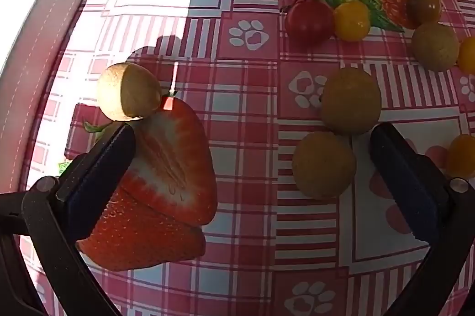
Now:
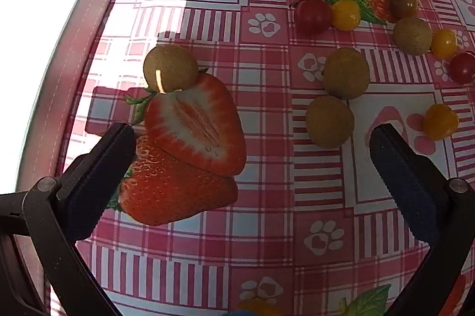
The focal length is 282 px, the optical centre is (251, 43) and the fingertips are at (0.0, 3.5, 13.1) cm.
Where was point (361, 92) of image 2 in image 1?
[368, 127]
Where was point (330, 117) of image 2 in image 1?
[327, 159]
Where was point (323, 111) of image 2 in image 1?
[318, 151]
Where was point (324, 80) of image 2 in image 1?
[321, 109]
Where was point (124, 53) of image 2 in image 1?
[86, 70]
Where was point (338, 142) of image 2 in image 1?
[335, 190]
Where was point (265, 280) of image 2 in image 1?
out of view
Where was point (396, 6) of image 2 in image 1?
[415, 7]
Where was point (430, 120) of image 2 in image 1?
[455, 154]
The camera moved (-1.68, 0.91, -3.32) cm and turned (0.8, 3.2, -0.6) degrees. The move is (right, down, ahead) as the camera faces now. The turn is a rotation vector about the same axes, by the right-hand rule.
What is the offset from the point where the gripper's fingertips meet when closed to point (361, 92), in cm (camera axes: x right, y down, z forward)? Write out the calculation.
Match in image 1: (368, 127)
Lens distortion: noticeable, but triangulation still works here
With the camera's turn undone = (368, 127) rotated by (-0.8, -3.2, 0.6) degrees = (350, 131)
Parallax in y = 131 - 92 = 39 px
Pixels from centre = 131 - 43 = 88 px
Depth = (focal length * move down - pixels from centre * move ahead) / parallax = (282 * 0.91 - 88 * (-3.32)) / 39 = (256.62 - (-292.16)) / 39 = 548.78 / 39 = 14.1 cm
Right of the camera ~ 5.9 cm
Down from the camera ~ 2.6 cm
From the fingertips = (right, down, depth) - fingertips = (5.9, 2.6, 14.1) - (0.0, 3.5, 13.1) = (5.9, -0.9, 1.0) cm
If I closed now, would that point be between the fingertips? no
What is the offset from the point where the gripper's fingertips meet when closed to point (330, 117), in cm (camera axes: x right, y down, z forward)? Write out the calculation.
Match in image 1: (327, 159)
Lens distortion: too large to triangulate
Estimated depth ~ 12.2 cm
Right of the camera ~ 3.6 cm
Down from the camera ~ 3.4 cm
From the fingertips = (right, down, depth) - fingertips = (3.6, 3.4, 12.2) - (0.0, 3.5, 13.1) = (3.6, -0.1, -0.9) cm
If I closed now, would that point be between the fingertips? maybe
